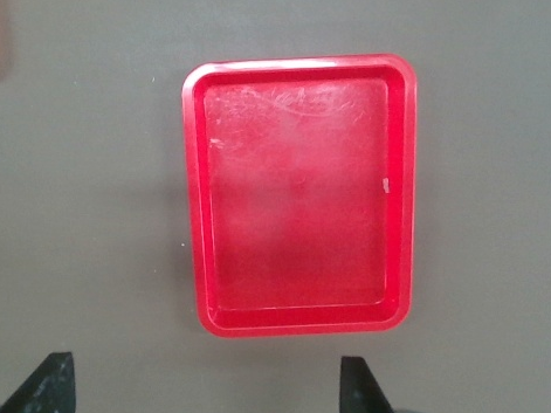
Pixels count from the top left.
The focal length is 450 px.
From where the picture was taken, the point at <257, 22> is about 52 centimetres away.
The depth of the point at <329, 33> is 52 centimetres.
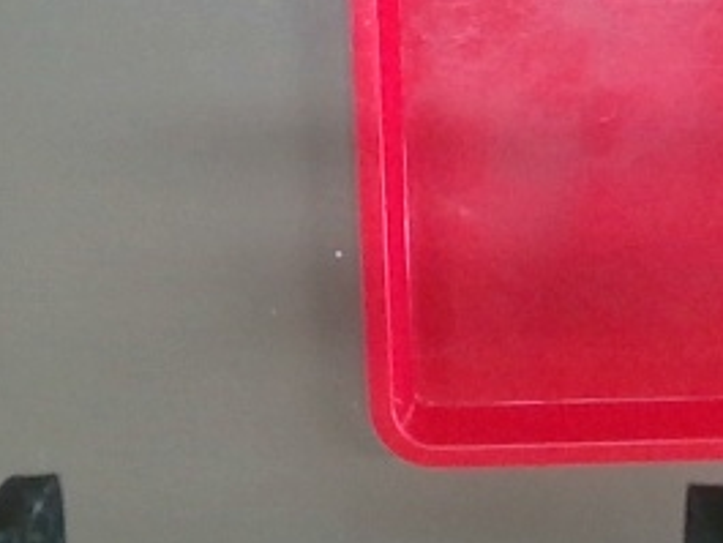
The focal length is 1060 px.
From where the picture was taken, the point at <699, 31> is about 54 centimetres away.
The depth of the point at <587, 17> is 55 centimetres.
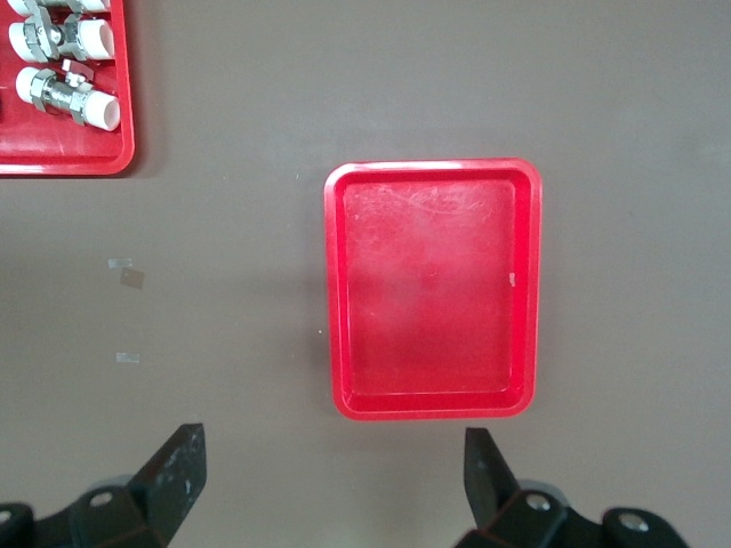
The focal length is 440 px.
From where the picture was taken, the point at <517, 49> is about 53 centimetres away.
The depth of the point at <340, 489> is 63 centimetres.
